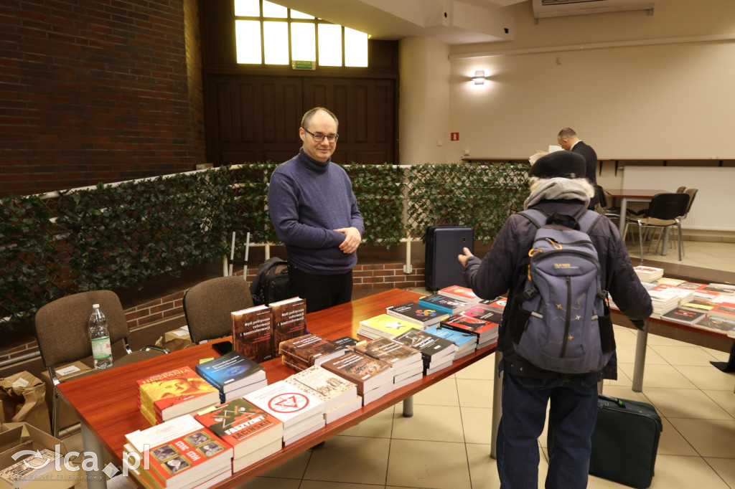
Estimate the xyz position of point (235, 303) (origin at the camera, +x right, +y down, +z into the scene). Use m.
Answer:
(-0.75, 0.34, 2.57)

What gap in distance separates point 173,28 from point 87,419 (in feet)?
19.8

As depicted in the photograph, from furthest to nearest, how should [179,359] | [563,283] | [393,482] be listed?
1. [393,482]
2. [179,359]
3. [563,283]

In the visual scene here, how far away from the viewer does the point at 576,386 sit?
1577 mm

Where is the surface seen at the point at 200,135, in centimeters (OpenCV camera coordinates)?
(-277, -182, 749)

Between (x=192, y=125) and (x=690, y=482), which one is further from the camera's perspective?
(x=192, y=125)

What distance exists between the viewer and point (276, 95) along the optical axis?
7883mm

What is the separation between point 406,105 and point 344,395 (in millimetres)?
7588

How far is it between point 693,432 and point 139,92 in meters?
6.41

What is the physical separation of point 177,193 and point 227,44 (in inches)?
169

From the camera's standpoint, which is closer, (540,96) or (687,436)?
(687,436)

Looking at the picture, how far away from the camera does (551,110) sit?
8.45m

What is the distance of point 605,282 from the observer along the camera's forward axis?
5.24 feet

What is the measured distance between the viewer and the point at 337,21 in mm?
7098

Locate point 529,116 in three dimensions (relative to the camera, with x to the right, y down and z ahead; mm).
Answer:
(3102, -2456, 8633)

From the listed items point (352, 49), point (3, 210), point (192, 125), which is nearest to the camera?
point (3, 210)

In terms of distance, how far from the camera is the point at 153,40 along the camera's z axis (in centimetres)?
579

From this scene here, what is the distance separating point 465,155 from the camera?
916cm

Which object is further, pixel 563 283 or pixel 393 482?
pixel 393 482

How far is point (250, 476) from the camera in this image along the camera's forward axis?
1184 mm

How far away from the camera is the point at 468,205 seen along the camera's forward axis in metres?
5.70

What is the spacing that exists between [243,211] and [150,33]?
8.88 feet

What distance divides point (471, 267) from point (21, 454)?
1.99 meters
